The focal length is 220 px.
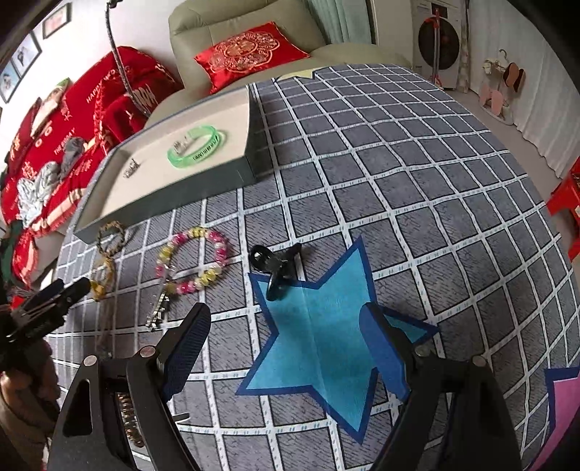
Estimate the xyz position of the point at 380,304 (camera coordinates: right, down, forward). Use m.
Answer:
(0.063, 0.037, 0.134)

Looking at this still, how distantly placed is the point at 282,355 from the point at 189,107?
0.38 metres

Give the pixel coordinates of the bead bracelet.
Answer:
(192,261)

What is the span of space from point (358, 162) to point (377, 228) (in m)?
0.08

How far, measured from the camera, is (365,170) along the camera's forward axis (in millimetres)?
189

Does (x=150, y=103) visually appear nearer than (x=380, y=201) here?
No

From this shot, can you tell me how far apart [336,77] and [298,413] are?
0.47 m

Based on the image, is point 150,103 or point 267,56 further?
point 150,103

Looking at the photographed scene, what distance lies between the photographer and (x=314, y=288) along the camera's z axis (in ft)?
0.49

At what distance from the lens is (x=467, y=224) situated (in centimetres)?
14.0

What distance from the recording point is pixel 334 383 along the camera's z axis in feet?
0.38

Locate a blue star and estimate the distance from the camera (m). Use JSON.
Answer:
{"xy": [318, 336], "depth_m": 0.133}

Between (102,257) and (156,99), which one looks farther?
(156,99)

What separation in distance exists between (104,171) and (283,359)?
42.0cm

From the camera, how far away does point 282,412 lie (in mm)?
114

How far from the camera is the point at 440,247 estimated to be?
0.14m

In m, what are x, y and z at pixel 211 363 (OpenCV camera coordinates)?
(-0.052, 0.082, 0.138)

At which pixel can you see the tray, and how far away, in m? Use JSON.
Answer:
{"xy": [163, 203], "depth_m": 0.209}

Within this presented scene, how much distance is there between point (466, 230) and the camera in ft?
0.45

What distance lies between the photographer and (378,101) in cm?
24.5
